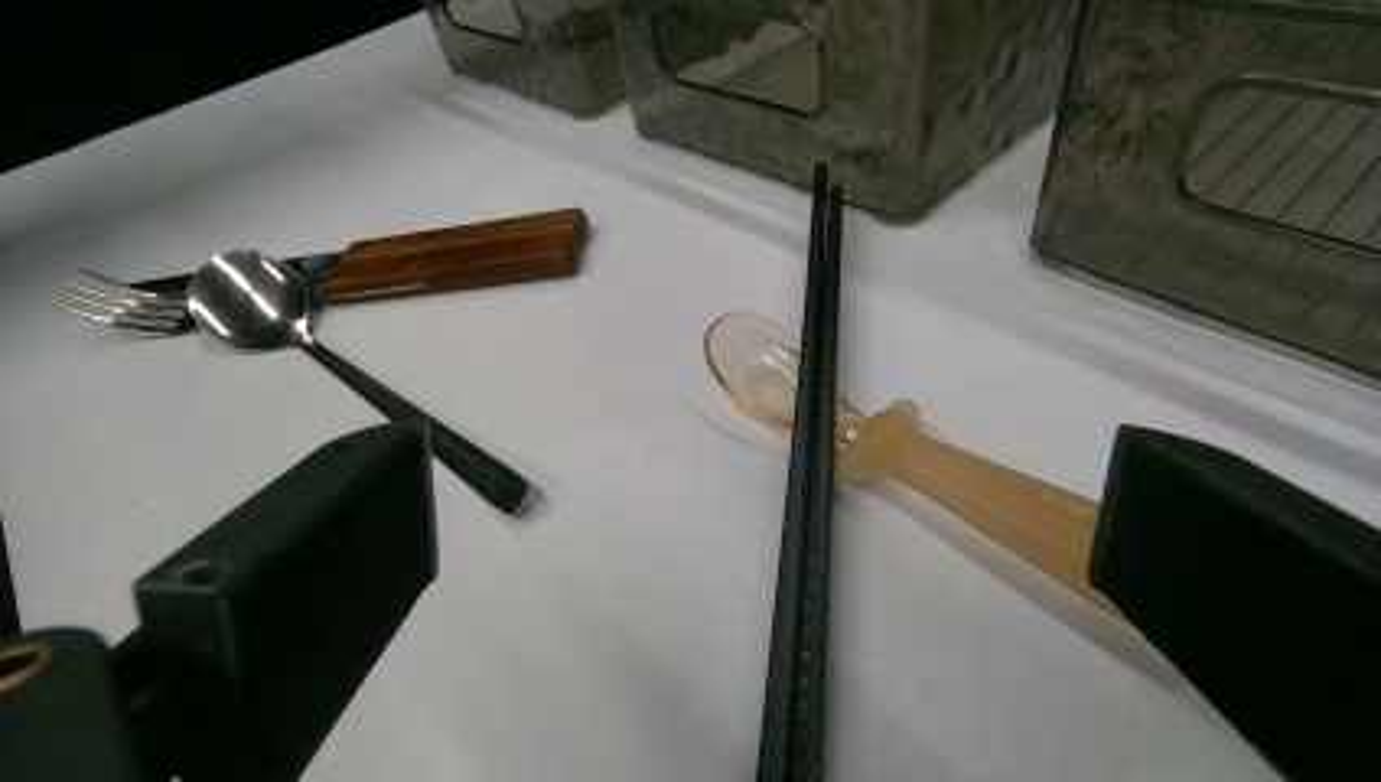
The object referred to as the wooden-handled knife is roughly 4.3 inches long.
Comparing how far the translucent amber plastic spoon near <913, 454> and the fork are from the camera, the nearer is the translucent amber plastic spoon.
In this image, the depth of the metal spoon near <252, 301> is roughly 10.0 inches.
